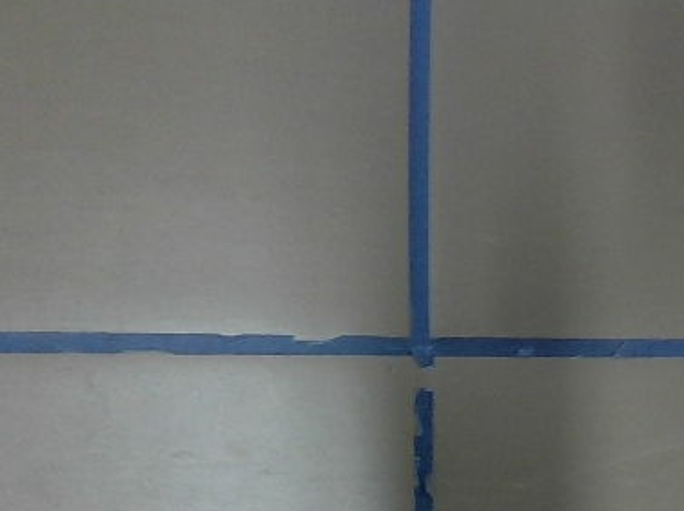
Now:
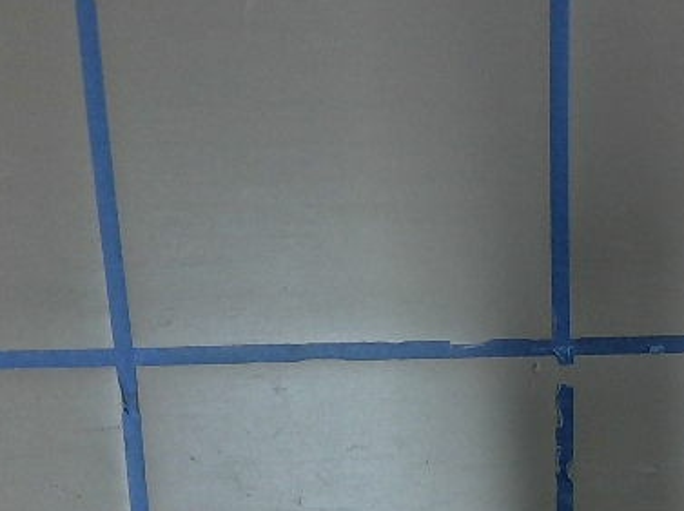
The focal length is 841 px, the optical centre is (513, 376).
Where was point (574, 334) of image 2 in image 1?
[434, 333]
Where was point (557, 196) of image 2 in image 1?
[418, 181]
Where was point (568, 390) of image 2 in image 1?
[428, 395]
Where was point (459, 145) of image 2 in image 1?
[309, 120]
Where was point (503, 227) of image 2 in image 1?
[357, 212]
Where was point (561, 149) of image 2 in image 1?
[422, 130]
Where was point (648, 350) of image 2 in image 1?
[516, 353]
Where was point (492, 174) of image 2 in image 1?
[345, 154]
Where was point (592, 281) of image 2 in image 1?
[455, 276]
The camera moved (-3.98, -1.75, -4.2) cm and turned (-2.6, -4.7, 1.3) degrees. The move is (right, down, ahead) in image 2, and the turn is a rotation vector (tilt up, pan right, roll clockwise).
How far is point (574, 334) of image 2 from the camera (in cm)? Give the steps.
In image 1: (434, 333)
Lens distortion: small
With the camera's turn undone = (434, 333) rotated by (2.6, 4.7, -1.3) degrees = (502, 296)
Parallax in x = 502 - 574 = -72 px
Pixels from centre = 502 - 513 = -11 px
Depth = (focal length * move right - pixels from centre * move ahead) / parallax = (841 * (-3.98) - (-11) * (-4.2)) / (-72) = (-3347.18 - 46.2) / (-72) = -3393.38 / (-72) = 47.1 cm
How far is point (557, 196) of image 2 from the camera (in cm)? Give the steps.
In image 1: (418, 181)
Lens distortion: small
With the camera's turn undone = (418, 181) rotated by (2.6, 4.7, -1.3) degrees = (482, 143)
Parallax in x = 482 - 557 = -75 px
Pixels from centre = 482 - 513 = -31 px
Depth = (focal length * move right - pixels from centre * move ahead) / parallax = (841 * (-3.98) - (-31) * (-4.2)) / (-75) = (-3347.18 - 130.2) / (-75) = -3477.38 / (-75) = 46.4 cm
